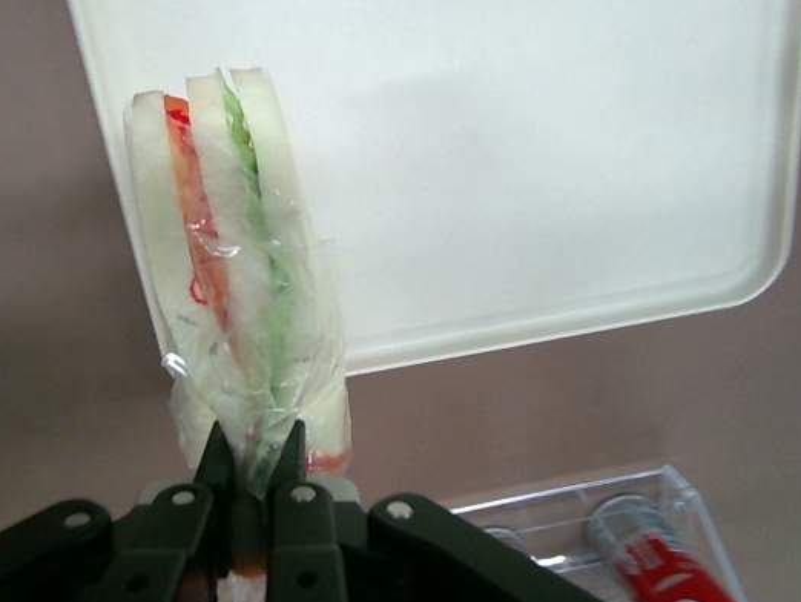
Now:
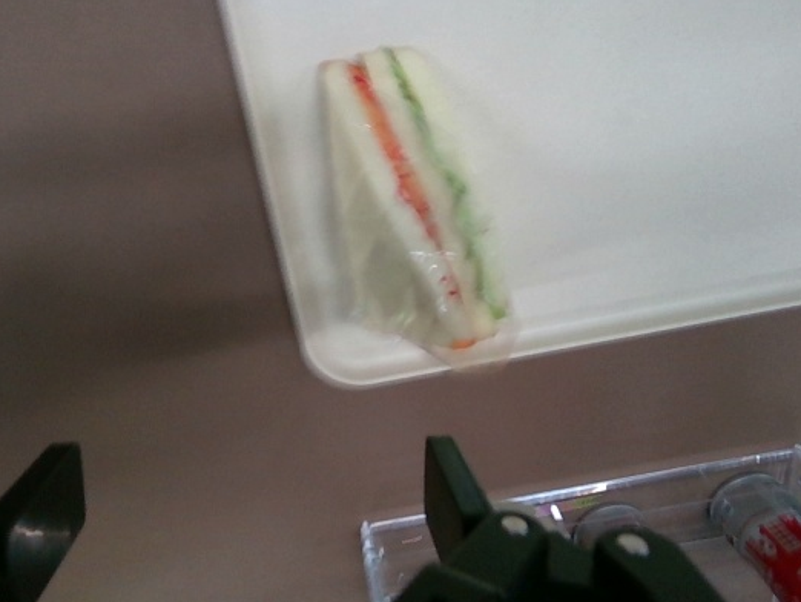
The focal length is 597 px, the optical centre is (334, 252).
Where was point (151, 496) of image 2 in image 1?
[10, 517]
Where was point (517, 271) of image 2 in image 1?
[378, 282]
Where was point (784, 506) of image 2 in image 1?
[651, 525]
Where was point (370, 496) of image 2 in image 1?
hidden
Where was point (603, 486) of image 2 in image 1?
[482, 507]
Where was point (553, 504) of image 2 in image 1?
hidden
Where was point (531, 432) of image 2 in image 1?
[404, 449]
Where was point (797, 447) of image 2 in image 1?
[666, 467]
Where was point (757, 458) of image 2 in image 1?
[630, 478]
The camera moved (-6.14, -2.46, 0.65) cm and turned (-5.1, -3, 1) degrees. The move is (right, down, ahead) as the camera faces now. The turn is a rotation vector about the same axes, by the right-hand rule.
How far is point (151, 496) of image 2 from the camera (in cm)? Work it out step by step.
In image 1: (10, 517)
Lens distortion: small
Corrected for the turn = (10, 517) rotated by (5.1, 3, -1) degrees = (63, 455)
Parallax in x = 63 - 151 = -88 px
Pixels from centre = 63 - 334 = -271 px
Depth = (focal length * move right - pixels from centre * move ahead) / parallax = (597 * (-6.14) - (-271) * 0.65) / (-88) = (-3665.58 - (-176.15)) / (-88) = -3489.43 / (-88) = 39.7 cm
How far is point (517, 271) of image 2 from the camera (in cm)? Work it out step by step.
In image 1: (378, 282)
Lens distortion: small
Corrected for the turn = (378, 282) rotated by (5.1, 3, -1) degrees = (410, 228)
Parallax in x = 410 - 517 = -107 px
Pixels from centre = 410 - 334 = 76 px
Depth = (focal length * move right - pixels from centre * move ahead) / parallax = (597 * (-6.14) - 76 * 0.65) / (-107) = (-3665.58 - 49.4) / (-107) = -3714.98 / (-107) = 34.7 cm
